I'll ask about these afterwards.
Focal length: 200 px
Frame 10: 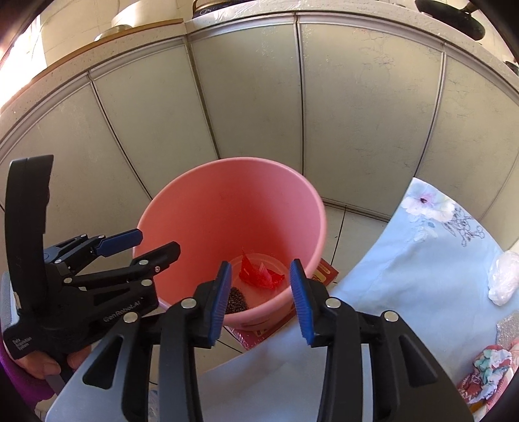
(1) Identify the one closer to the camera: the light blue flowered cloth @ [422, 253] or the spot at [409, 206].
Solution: The light blue flowered cloth @ [422, 253]
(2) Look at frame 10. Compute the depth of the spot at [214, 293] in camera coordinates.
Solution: 8.9 centimetres
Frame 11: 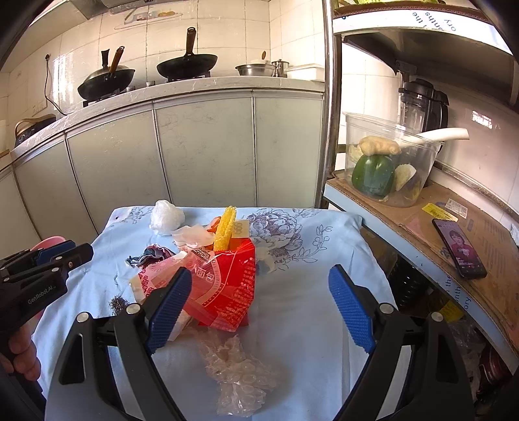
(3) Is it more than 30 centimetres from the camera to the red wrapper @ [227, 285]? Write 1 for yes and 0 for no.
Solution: 0
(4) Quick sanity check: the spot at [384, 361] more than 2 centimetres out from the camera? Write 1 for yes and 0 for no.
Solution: 1
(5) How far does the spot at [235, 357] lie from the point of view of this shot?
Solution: 14.3 centimetres
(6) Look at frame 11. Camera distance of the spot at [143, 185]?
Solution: 70.1 centimetres
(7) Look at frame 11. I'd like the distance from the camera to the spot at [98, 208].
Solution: 64.1 centimetres
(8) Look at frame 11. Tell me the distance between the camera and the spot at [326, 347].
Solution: 17.2 centimetres
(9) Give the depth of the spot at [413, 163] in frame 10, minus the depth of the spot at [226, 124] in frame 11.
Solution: -26.2 centimetres
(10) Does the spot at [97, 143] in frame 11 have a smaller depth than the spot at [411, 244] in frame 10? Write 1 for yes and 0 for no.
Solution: 0
